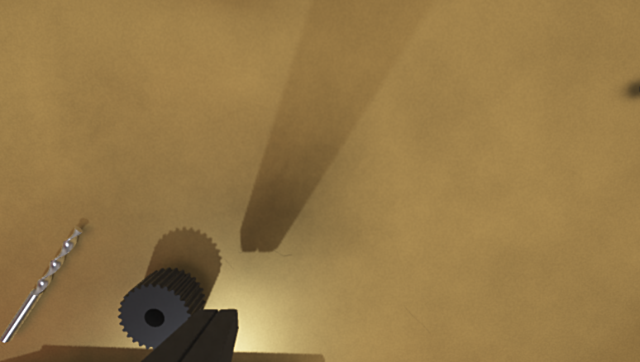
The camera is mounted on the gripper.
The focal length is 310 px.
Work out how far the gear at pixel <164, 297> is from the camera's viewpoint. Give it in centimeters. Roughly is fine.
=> 11 cm from the camera.
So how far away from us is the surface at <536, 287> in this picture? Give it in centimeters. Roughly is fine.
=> Approximately 12 cm.
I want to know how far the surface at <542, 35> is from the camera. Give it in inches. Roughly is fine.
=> 4 in from the camera.
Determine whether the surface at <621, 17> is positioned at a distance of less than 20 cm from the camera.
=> yes
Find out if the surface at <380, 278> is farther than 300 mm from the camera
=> no
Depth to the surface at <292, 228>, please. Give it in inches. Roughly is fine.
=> Close to 5 in.
